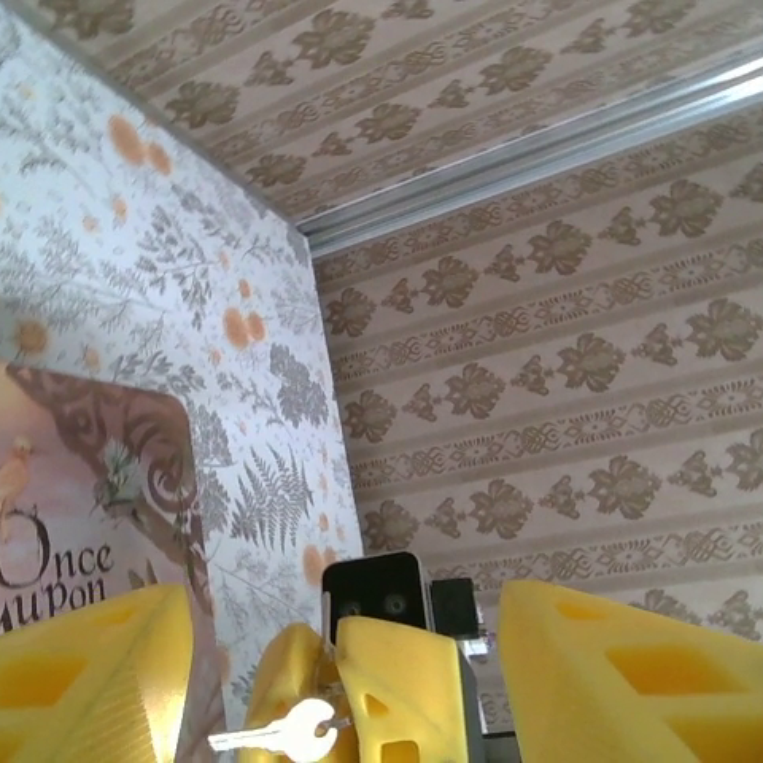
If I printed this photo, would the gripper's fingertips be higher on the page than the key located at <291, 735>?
yes
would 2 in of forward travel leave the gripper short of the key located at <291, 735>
no
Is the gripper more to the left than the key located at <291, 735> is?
no
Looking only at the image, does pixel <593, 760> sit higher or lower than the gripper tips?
lower
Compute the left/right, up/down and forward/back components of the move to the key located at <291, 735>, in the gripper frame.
left: 0.5 in / down: 2.5 in / forward: 0.9 in
